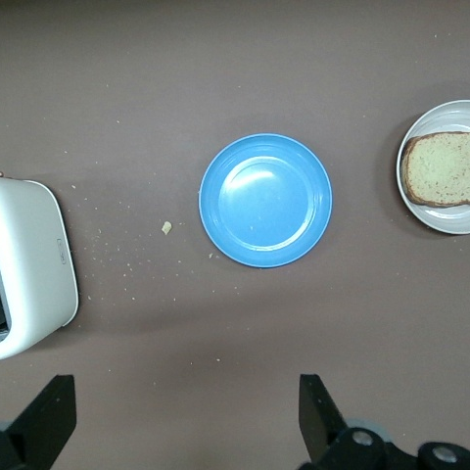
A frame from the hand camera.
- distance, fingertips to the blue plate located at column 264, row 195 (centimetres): 44.6
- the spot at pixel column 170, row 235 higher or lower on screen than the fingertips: higher
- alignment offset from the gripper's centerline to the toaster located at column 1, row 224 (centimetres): 23.3 left, 5.5 up
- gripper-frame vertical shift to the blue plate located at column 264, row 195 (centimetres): 9.2 up
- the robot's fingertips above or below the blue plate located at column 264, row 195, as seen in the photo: below
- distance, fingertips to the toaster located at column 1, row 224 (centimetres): 36.5
